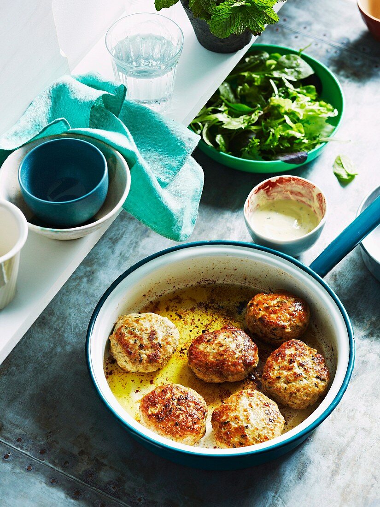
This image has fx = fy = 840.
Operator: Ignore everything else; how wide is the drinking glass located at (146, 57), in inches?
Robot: 2.9 inches.
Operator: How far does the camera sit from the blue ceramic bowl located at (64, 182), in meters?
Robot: 0.780 meters.
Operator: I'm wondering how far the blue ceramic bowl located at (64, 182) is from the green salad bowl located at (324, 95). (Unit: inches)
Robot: 17.4 inches.
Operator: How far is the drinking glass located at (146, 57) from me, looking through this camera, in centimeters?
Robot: 88.6 centimeters.
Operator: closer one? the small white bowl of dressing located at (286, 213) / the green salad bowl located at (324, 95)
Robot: The small white bowl of dressing.
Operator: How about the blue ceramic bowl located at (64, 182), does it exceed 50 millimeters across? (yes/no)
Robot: Yes.
